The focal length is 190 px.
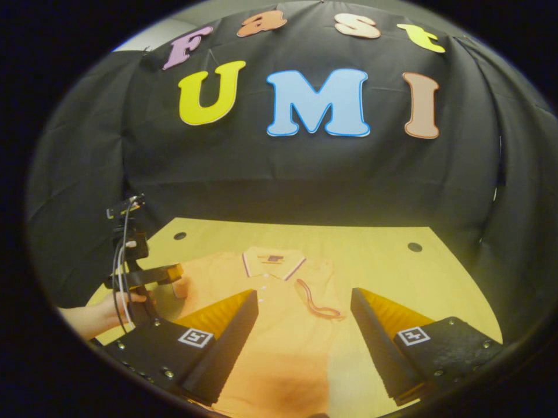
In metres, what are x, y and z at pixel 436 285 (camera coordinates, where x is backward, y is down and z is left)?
(-0.309, 0.226, -0.397)

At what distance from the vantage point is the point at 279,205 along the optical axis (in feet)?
2.205

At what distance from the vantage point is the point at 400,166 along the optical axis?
532mm

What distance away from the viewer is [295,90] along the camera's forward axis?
19.97 inches

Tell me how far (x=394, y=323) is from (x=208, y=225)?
0.703 meters

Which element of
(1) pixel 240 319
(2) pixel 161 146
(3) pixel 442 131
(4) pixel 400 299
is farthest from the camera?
(2) pixel 161 146

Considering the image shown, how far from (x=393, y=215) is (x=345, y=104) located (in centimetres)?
48.9

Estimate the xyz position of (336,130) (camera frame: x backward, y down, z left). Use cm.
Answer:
(-53.8, -29.3, -17.9)

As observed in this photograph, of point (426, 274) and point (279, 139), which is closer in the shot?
point (426, 274)

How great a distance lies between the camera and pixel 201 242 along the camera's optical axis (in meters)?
0.578

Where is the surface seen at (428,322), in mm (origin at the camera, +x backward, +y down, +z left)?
(-61, 76, -84)

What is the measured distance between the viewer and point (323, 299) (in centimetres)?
34.3

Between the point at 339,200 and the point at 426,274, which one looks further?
the point at 339,200

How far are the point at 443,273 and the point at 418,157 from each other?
455mm

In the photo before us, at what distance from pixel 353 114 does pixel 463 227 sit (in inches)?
26.19

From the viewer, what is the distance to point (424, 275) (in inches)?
13.94

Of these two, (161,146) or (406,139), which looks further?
(161,146)

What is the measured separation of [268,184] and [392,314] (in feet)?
1.989

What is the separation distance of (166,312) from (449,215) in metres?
0.979

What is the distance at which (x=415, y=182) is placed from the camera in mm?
533

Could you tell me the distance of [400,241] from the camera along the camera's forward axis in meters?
0.513

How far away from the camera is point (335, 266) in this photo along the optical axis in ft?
1.480

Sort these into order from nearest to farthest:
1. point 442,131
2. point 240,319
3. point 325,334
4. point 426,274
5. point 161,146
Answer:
1. point 240,319
2. point 325,334
3. point 426,274
4. point 442,131
5. point 161,146
